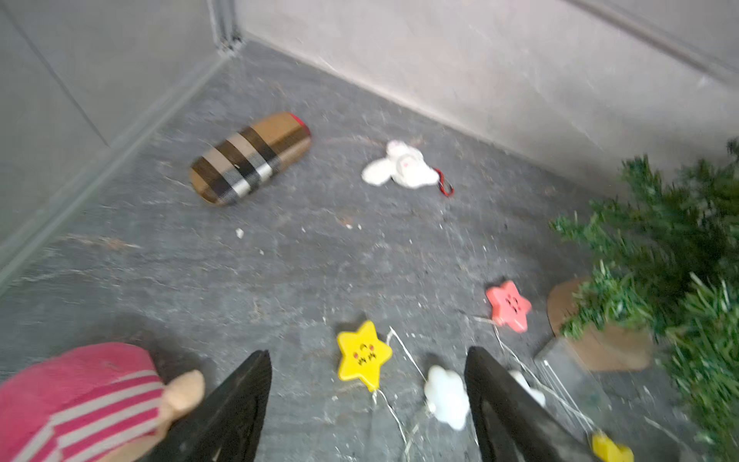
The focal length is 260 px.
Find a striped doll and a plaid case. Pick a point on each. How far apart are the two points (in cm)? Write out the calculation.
Striped doll: at (79, 399), depth ≈ 15.7 cm
Plaid case: at (252, 157), depth ≈ 30.7 cm
Offset across the image ≈ 17.6 cm
Depth offset = 30.7 − 15.7 = 15.0 cm
Total distance = √(offset across the image² + depth offset²) = √(17.6² + 15.0²) = 23.1 cm
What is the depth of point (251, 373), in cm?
8.2
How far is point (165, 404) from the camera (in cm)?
18.4
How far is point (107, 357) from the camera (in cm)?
17.8
